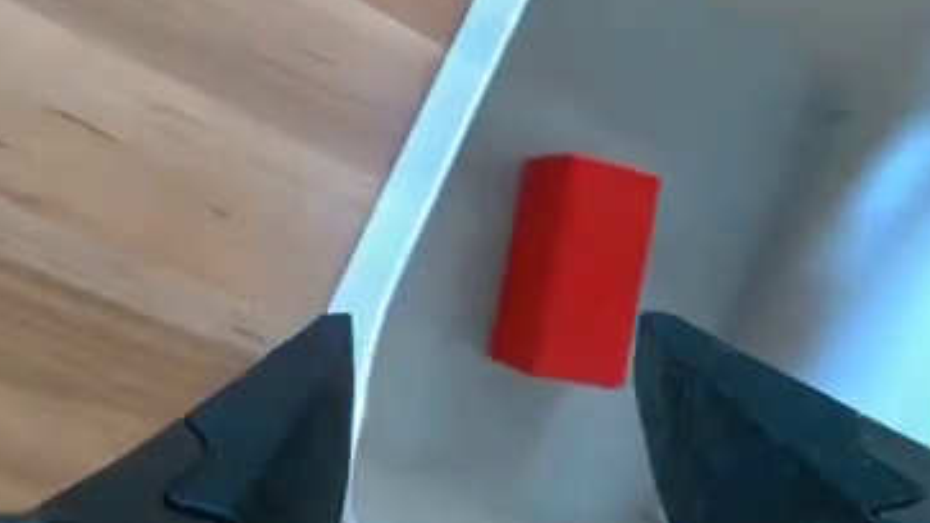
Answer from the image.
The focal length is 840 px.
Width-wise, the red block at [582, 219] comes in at 0.038 m.
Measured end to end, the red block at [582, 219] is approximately 0.060 m.
